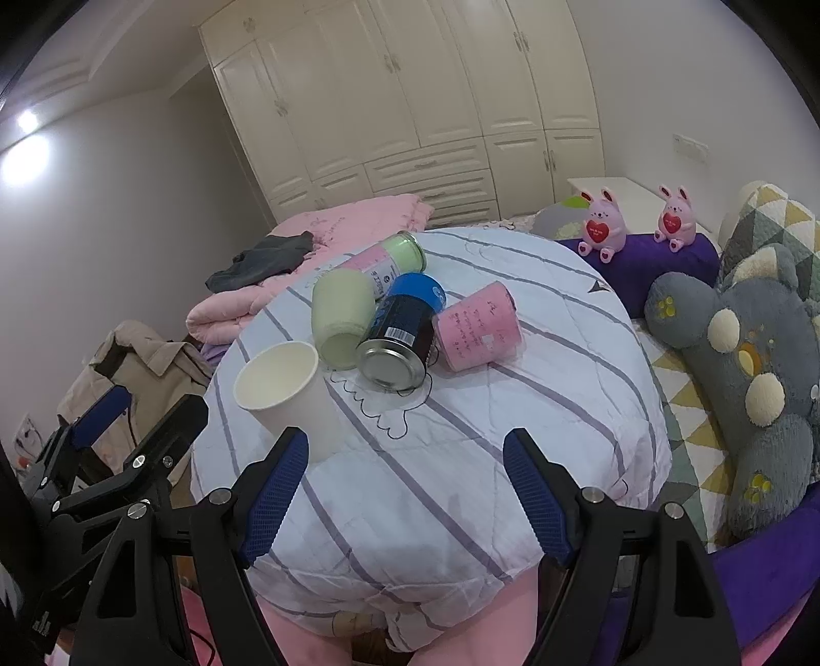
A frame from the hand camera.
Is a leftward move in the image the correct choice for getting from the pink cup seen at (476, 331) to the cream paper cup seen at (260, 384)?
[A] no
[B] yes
[B]

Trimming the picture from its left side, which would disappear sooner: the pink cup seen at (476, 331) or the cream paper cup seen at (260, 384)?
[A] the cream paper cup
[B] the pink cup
[A]

